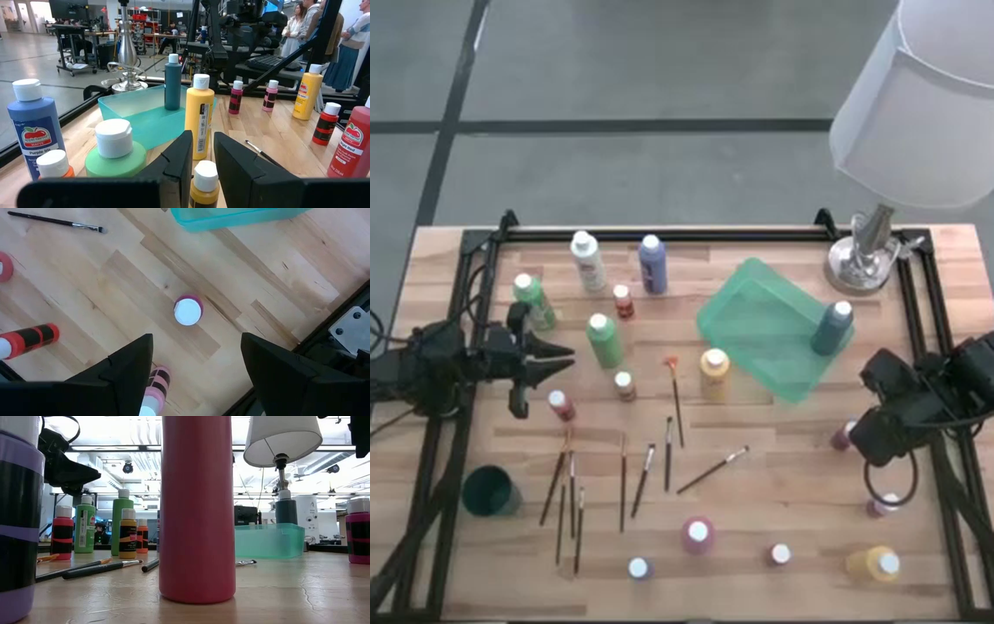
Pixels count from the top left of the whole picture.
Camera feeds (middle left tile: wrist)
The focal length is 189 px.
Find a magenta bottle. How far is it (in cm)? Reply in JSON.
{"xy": [187, 310], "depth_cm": 18.8}
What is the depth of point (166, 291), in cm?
28.8
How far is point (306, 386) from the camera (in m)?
0.06
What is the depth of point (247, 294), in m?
0.28
